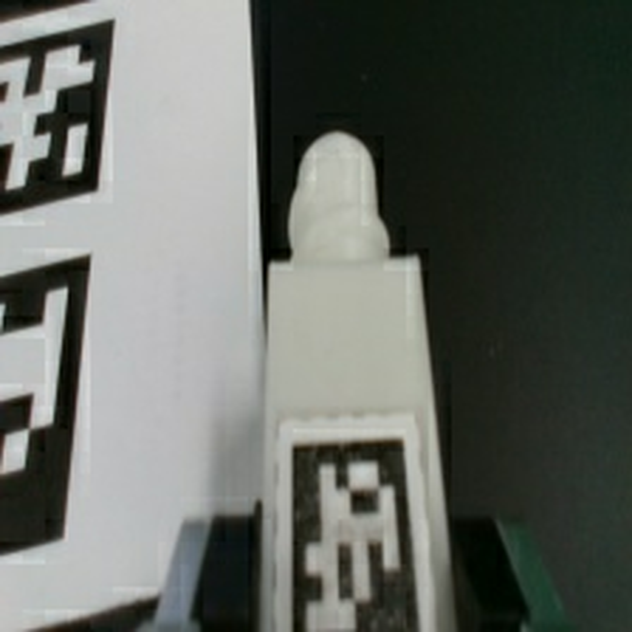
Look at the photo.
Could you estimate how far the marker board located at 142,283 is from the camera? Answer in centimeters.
12.6 cm
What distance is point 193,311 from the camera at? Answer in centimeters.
12.2 cm
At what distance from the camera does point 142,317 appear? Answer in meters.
0.123 m
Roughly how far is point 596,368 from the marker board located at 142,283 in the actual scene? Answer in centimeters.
12.2 cm
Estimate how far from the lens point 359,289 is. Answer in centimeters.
7.8 cm
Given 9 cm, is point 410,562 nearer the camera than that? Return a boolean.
True
